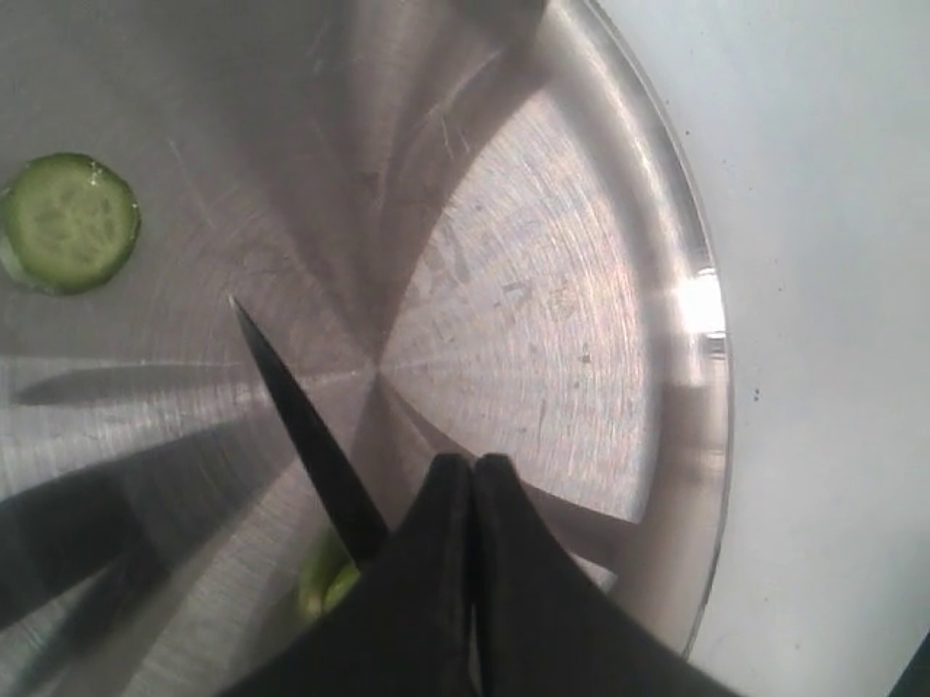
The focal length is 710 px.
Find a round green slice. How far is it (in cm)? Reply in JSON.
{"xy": [66, 221], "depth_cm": 13.1}
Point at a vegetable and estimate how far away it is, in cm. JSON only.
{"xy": [327, 583], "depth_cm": 16.4}
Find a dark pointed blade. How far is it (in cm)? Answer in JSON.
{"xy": [304, 421], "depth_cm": 16.4}
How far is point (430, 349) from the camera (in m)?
0.188
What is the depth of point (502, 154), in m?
0.210
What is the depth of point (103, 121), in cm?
14.6
